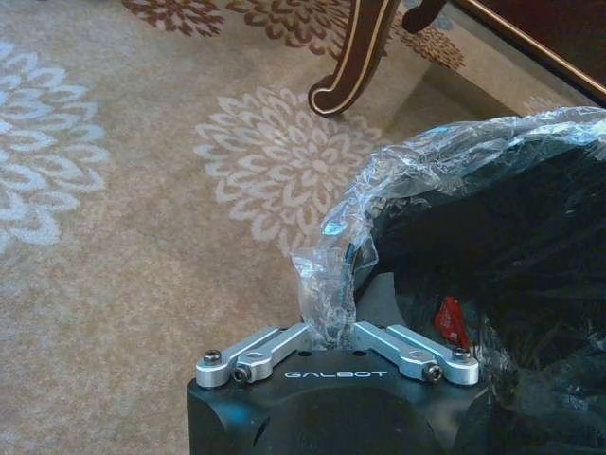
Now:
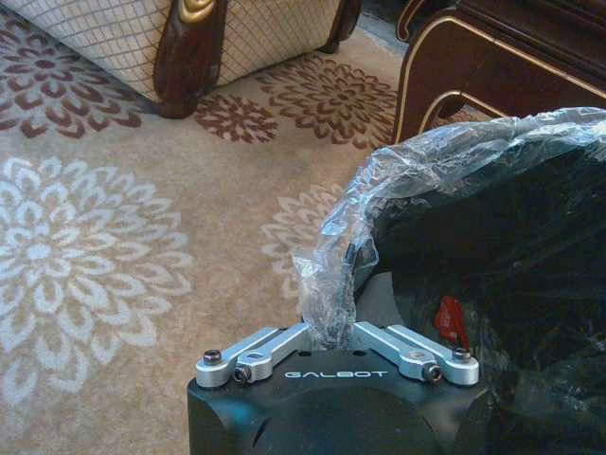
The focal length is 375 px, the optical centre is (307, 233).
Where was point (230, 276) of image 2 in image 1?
[154, 175]
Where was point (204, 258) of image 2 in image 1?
[123, 154]
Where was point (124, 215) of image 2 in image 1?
[23, 100]
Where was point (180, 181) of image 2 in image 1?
[98, 69]
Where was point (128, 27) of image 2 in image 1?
out of view
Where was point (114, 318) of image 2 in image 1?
[4, 212]
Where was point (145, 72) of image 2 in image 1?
out of view
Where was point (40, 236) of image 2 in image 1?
out of view
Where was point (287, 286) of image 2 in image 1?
[220, 190]
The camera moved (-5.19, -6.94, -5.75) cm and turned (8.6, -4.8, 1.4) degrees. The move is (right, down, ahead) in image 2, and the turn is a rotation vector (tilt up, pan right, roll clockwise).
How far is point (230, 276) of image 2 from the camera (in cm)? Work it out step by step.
Same point in image 1: (154, 175)
Lens distortion: small
Without the rotation = (154, 175) rotated by (-8.6, 4.8, -1.4) degrees = (190, 236)
Disparity in x = 190 − 230 = -40 px
Pixels from centre = 190 − 307 = -117 px
Depth = (focal length × move right − pixels from centre × move ahead) / disparity = (375 × (-5.19) − (-117) × (-5.75)) / (-40) = (-1946.25 − 672.75) / (-40) = -2619 / (-40) = 65.5 cm
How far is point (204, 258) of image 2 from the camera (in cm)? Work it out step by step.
Same point in image 1: (123, 154)
Lens distortion: small
Without the rotation = (123, 154) rotated by (-8.6, 4.8, -1.4) degrees = (162, 217)
Disparity in x = 162 − 204 = -42 px
Pixels from centre = 162 − 307 = -145 px
Depth = (focal length × move right − pixels from centre × move ahead) / disparity = (375 × (-5.19) − (-145) × (-5.75)) / (-42) = (-1946.25 − 833.75) / (-42) = -2780 / (-42) = 66.2 cm
